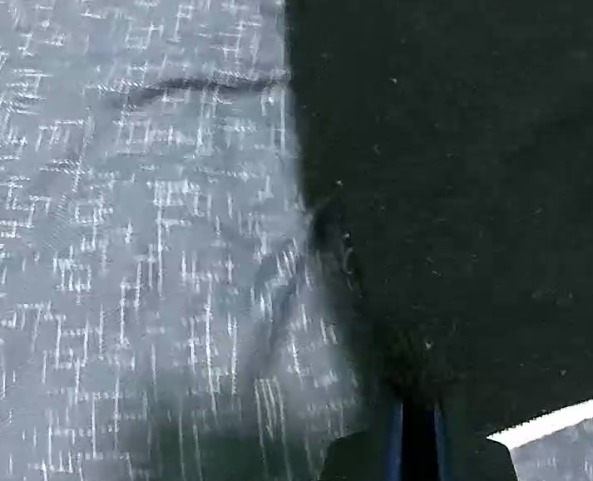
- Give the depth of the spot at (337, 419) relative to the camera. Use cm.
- ~17 cm
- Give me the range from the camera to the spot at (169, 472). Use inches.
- ~6 in
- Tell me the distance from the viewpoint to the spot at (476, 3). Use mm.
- ~266 mm
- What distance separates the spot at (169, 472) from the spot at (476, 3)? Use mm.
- ~283 mm
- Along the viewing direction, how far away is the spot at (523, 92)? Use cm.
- ~24 cm
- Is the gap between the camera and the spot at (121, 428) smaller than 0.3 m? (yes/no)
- yes
